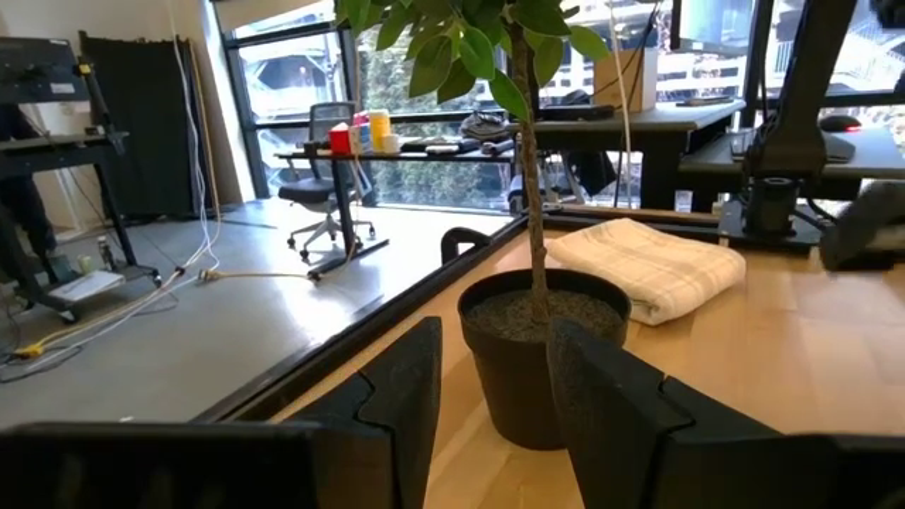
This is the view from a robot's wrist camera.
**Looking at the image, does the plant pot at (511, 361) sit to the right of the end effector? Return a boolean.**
True

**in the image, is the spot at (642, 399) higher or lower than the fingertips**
In the image, the spot at (642, 399) appears lower than the fingertips.

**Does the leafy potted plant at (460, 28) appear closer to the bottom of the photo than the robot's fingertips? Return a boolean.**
False.

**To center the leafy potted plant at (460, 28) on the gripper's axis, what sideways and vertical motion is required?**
Shift 0.4in left and 3.3in up.

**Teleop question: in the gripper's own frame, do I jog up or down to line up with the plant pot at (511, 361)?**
The gripper should go down.

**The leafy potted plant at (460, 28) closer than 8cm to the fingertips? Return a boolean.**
False

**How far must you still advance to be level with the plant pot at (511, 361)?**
The plant pot at (511, 361) is 5.9in ahead.

